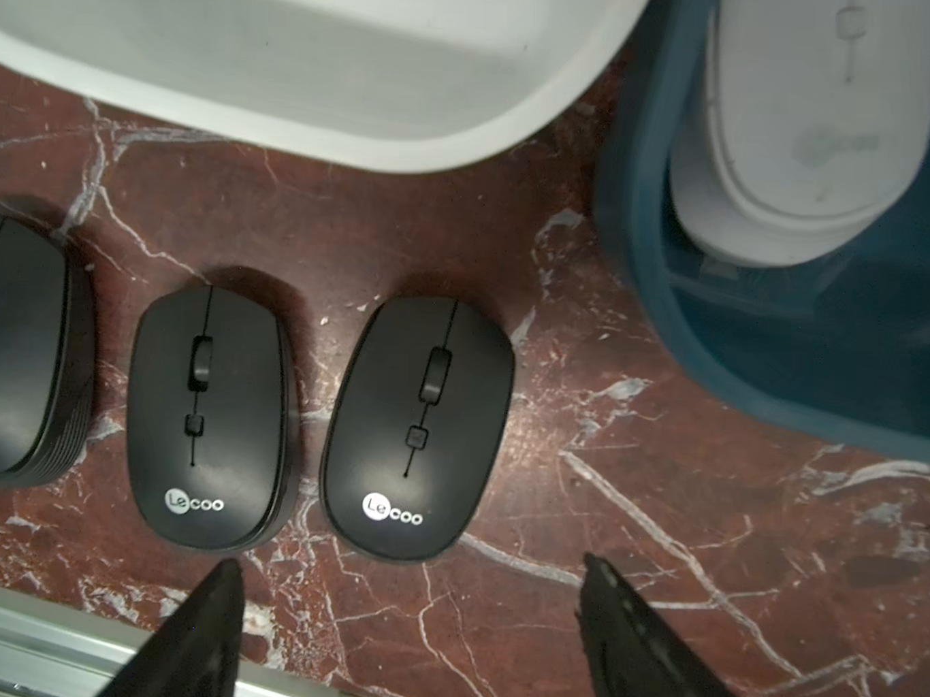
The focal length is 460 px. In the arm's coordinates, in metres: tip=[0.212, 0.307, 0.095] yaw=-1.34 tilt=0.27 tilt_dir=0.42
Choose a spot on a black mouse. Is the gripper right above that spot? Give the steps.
Black mouse: pixel (418, 421)
Where the gripper would land: (423, 450)
Gap right in the image: about -0.002 m
Gap up in the image: about 0.009 m
Image right, in the arm's axes = (cos(yaw), sin(yaw)) = (cos(-1.34), sin(-1.34)) = (0.229, -0.973)
Image up, in the arm's axes = (-sin(yaw), cos(yaw)) = (0.973, 0.229)
Move = gap right * image right + gap up * image up = -0.002 * (0.229, -0.973) + 0.009 * (0.973, 0.229) = (0.008, 0.004) m
Target = tip + move = (0.212, 0.307) + (0.008, 0.004) = (0.220, 0.311) m
Distance to move = sqrt(0.008^2 + 0.004^2) = 0.009 m
Lined up (within 0.02 m)? 0.009 < 0.02, so yes
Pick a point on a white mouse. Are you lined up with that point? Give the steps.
White mouse: pixel (822, 73)
Where the gripper would land: (423, 450)
Gap right in the image: about 0.099 m
Gap up in the image: about 0.104 m
Image right, in the arm's axes = (cos(yaw), sin(yaw)) = (cos(-1.34), sin(-1.34)) = (0.229, -0.973)
Image up, in the arm's axes = (-sin(yaw), cos(yaw)) = (0.973, 0.229)
Move = gap right * image right + gap up * image up = 0.099 * (0.229, -0.973) + 0.104 * (0.973, 0.229) = (0.124, -0.073) m
Target = tip + move = (0.212, 0.307) + (0.124, -0.073) = (0.336, 0.234) m
Distance to move = sqrt(0.124^2 + (-0.073)^2) = 0.144 m
Lined up (within 0.02 m)? 0.144 >= 0.02, so no
